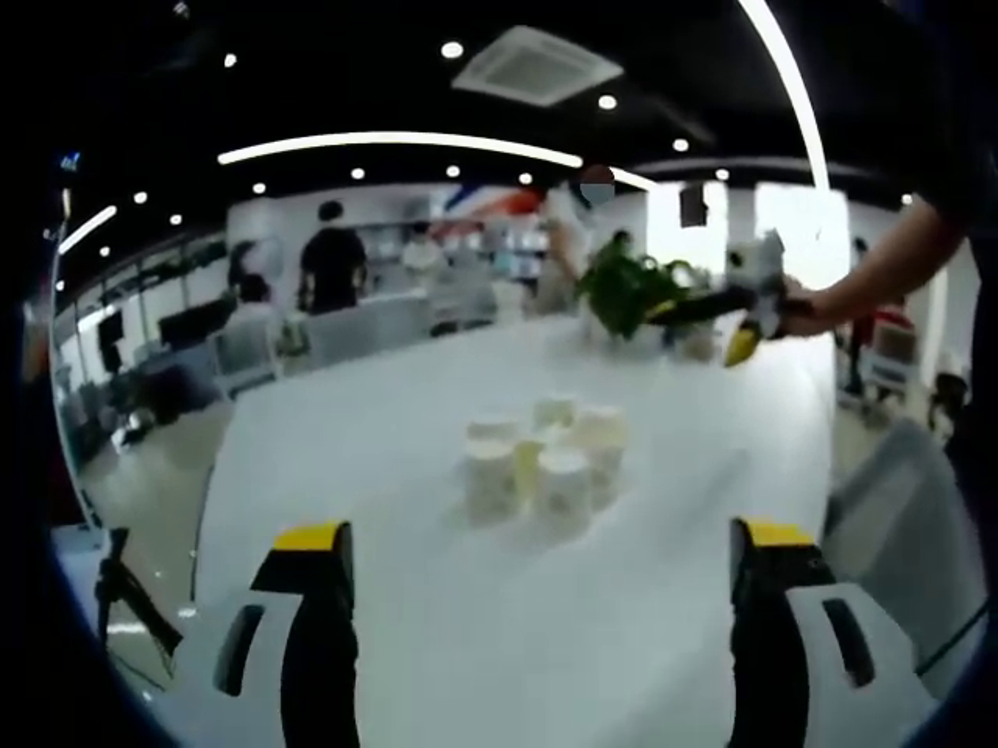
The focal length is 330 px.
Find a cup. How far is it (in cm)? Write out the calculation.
Pixel: (490, 482)
Edge pixels: (465, 479), (514, 476)
Apparent size = sqrt((514 - 465)^2 + (479 - 476)^2) = 49 px
Physical size: about 5.2 cm
Distance = focal length * physical size / apparent size = 330 * 5.2 / 49 = 35.0 cm
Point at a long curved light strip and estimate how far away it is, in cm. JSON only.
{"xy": [379, 136], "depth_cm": 256.8}
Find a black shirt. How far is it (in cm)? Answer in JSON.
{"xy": [334, 256], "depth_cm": 196.1}
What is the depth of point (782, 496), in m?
0.324
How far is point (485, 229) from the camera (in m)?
4.781
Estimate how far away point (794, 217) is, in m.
3.118
